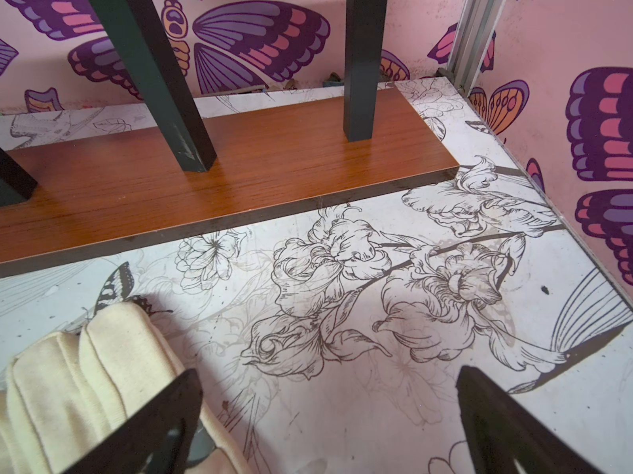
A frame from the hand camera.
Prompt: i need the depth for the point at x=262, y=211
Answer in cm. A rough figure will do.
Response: 23 cm from the camera.

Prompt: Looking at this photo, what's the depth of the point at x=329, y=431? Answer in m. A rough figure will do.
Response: It's about 0.15 m away.

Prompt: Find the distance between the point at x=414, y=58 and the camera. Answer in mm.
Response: It's roughly 381 mm from the lens.

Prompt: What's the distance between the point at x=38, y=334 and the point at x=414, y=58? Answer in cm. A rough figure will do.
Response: Straight line: 49 cm.

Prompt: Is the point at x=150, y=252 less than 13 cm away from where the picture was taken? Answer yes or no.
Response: no

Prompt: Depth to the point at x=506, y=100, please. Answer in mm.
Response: The point at x=506, y=100 sits about 324 mm away.

